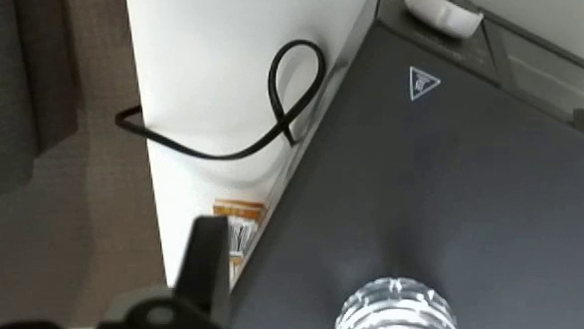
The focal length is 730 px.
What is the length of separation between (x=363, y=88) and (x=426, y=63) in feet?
0.107

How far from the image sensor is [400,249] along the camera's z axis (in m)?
0.385

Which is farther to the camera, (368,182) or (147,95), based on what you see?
(147,95)

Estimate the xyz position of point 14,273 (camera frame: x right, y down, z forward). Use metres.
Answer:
(-0.603, 0.237, 1.588)

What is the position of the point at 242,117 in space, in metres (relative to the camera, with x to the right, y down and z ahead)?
(-0.040, -0.038, 0.581)

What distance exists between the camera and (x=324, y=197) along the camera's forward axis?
0.381 metres

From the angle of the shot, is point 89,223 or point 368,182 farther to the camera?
point 89,223

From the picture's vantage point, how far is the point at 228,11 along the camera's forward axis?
55.6cm

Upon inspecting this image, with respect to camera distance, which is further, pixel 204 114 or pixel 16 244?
pixel 16 244

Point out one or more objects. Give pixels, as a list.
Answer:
- black power cord [247,155]

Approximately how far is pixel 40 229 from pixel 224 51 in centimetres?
110.8

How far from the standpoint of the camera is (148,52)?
0.574 meters

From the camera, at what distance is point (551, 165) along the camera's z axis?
36.2 centimetres

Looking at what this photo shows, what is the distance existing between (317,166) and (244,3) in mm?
221

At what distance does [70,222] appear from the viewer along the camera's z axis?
60.09 inches

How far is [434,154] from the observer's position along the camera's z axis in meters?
0.367

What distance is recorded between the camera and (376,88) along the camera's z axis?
1.182ft

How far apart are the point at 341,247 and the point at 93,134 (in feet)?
3.753
